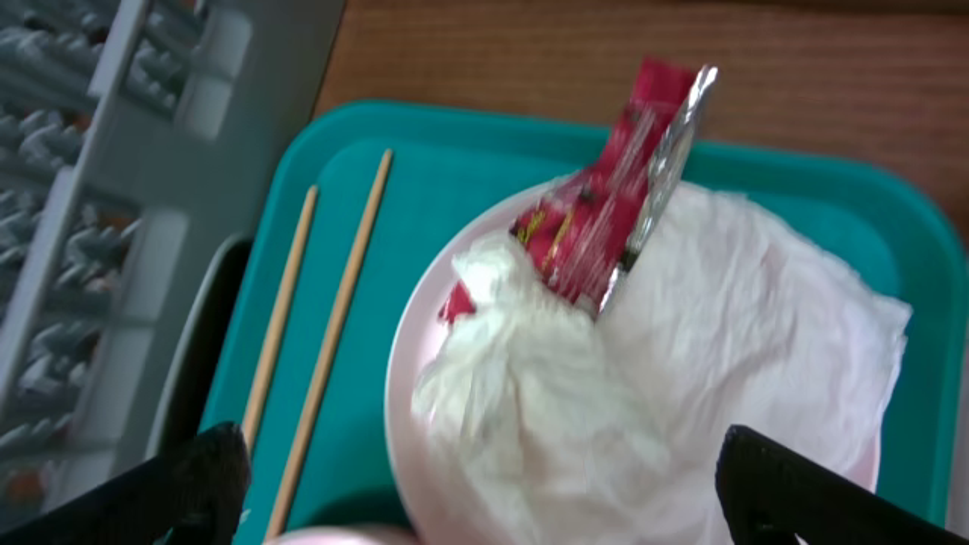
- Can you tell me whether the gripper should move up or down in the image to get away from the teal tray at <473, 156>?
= down
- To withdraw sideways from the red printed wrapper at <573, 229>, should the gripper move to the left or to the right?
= left
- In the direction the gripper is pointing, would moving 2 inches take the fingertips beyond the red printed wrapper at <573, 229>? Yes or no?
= no
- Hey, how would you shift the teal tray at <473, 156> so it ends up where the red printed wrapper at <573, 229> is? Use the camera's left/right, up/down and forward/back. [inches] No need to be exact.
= right by 2, down by 2, back by 2
